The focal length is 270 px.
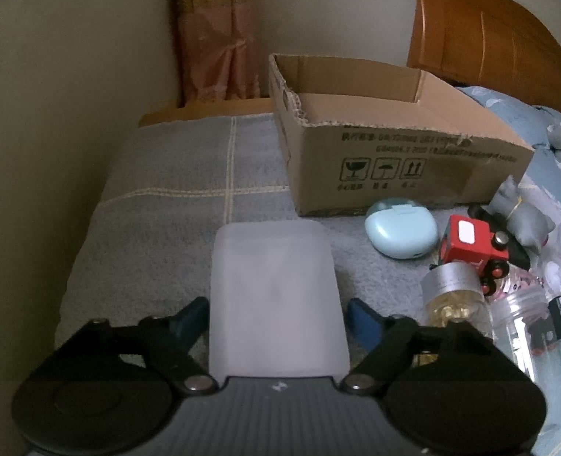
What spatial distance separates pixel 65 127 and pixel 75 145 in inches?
1.11

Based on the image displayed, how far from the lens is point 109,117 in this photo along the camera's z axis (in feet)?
1.076

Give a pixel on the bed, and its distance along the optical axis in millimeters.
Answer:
(171, 210), 208 millimeters

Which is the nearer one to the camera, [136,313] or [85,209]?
[136,313]

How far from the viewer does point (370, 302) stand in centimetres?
16.0

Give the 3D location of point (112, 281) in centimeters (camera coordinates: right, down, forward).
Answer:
(-11.6, 3.6, 16.1)

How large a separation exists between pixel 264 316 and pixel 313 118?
25.2cm

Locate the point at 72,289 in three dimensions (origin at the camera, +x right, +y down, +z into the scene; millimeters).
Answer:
(-150, 43, 153)

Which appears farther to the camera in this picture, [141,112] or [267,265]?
[141,112]

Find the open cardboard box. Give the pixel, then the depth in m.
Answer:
(392,163), 0.177 m

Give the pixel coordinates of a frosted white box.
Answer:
[274, 299]

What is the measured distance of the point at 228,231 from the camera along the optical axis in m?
0.142

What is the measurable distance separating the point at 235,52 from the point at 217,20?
0.400ft

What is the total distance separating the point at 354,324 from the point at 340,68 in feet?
1.160

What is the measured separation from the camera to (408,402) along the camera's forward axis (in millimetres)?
47

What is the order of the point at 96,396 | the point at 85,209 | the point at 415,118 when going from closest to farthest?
the point at 96,396
the point at 85,209
the point at 415,118

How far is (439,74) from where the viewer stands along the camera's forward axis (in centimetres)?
87.9

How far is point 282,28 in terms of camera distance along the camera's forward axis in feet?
2.916

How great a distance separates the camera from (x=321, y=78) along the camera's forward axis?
34.8 centimetres

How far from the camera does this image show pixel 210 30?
24.40 inches
